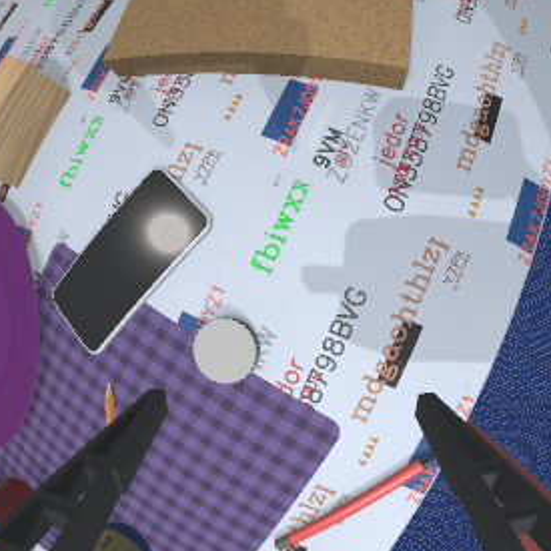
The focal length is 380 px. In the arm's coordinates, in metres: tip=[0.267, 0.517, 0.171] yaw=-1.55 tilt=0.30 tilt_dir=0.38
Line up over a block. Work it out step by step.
Block: pixel (11, 121)
Going straight down, the gripper lands at: (319, 340)
Error right in the image: about -0.262 m
Error up in the image: about 0.176 m
Image right, in the arm's axes = (cos(yaw), sin(yaw)) = (cos(-1.55), sin(-1.55)) = (0.021, -1.000)
Image up, in the arm's axes = (-sin(yaw), cos(yaw)) = (1.000, 0.021)
Move = error right * image right + error up * image up = -0.262 * (0.021, -1.000) + 0.176 * (1.000, 0.021) = (0.170, 0.266) m
Goal = tip + move = (0.267, 0.517) + (0.170, 0.266) = (0.437, 0.783) m
Distance to move = sqrt(0.170^2 + 0.266^2) = 0.316 m
Already lined up (within 0.02 m)? 0.316 >= 0.02, so no
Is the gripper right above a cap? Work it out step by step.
Cap: pixel (227, 349)
Going straight down, the gripper lands at: (319, 340)
Error right in the image: about -0.061 m
Error up in the image: about -0.008 m
Image right, in the arm's axes = (cos(yaw), sin(yaw)) = (cos(-1.55), sin(-1.55)) = (0.021, -1.000)
Image up, in the arm's axes = (-sin(yaw), cos(yaw)) = (1.000, 0.021)
Move = error right * image right + error up * image up = -0.061 * (0.021, -1.000) + (-0.008) * (1.000, 0.021) = (-0.009, 0.061) m
Goal = tip + move = (0.267, 0.517) + (-0.009, 0.061) = (0.258, 0.578) m
Distance to move = sqrt((-0.009)^2 + 0.061^2) = 0.062 m
Lined up (within 0.02 m)? 0.062 >= 0.02, so no
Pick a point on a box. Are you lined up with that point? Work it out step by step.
Box: pixel (273, 3)
Going straight down, the gripper lands at: (319, 340)
Error right in the image: about -0.036 m
Error up in the image: about 0.256 m
Image right, in the arm's axes = (cos(yaw), sin(yaw)) = (cos(-1.55), sin(-1.55)) = (0.021, -1.000)
Image up, in the arm's axes = (-sin(yaw), cos(yaw)) = (1.000, 0.021)
Move = error right * image right + error up * image up = -0.036 * (0.021, -1.000) + 0.256 * (1.000, 0.021) = (0.255, 0.041) m
Goal = tip + move = (0.267, 0.517) + (0.255, 0.041) = (0.522, 0.558) m
Distance to move = sqrt(0.255^2 + 0.041^2) = 0.258 m
Lined up (within 0.02 m)? 0.258 >= 0.02, so no
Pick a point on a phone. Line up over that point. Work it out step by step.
Phone: pixel (129, 259)
Going straight down, the gripper lands at: (319, 340)
Error right in the image: about -0.142 m
Error up in the image: about 0.055 m
Image right, in the arm's axes = (cos(yaw), sin(yaw)) = (cos(-1.55), sin(-1.55)) = (0.021, -1.000)
Image up, in the arm's axes = (-sin(yaw), cos(yaw)) = (1.000, 0.021)
Move = error right * image right + error up * image up = -0.142 * (0.021, -1.000) + 0.055 * (1.000, 0.021) = (0.052, 0.143) m
Goal = tip + move = (0.267, 0.517) + (0.052, 0.143) = (0.319, 0.660) m
Distance to move = sqrt(0.052^2 + 0.143^2) = 0.152 m
Already lined up (within 0.02 m)? 0.152 >= 0.02, so no
